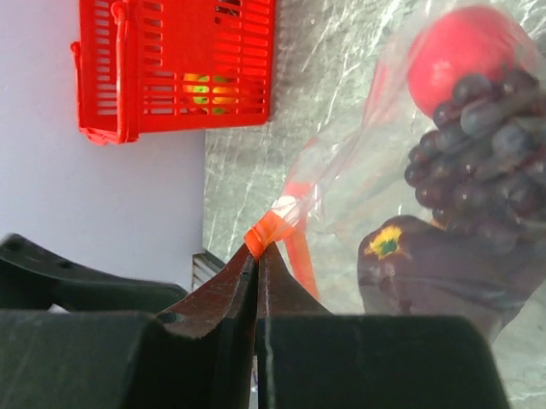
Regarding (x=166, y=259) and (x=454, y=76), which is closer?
(x=454, y=76)

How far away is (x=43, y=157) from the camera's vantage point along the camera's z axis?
2.218 ft

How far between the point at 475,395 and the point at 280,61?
23.50 inches

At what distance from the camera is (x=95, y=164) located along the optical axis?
0.728 metres

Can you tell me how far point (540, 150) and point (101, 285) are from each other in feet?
0.919

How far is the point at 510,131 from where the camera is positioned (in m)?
0.236

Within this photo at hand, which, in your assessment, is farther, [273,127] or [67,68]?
[67,68]

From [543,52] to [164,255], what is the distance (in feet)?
2.498

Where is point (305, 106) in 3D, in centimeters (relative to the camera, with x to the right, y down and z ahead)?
(4.7, -14.0, 53.9)

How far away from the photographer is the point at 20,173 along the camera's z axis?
660 millimetres

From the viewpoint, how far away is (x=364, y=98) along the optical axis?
1.473 feet

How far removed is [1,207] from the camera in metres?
0.652

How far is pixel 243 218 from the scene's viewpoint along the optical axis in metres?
0.703

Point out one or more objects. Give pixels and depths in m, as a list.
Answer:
- zipper (268, 233): 0.142 m

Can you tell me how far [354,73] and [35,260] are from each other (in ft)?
1.274

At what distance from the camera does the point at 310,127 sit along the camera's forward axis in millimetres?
532

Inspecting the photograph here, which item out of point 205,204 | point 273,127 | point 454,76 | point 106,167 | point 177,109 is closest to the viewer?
point 454,76

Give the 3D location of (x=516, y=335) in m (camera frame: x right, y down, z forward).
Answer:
(0.214, 0.115, 0.330)
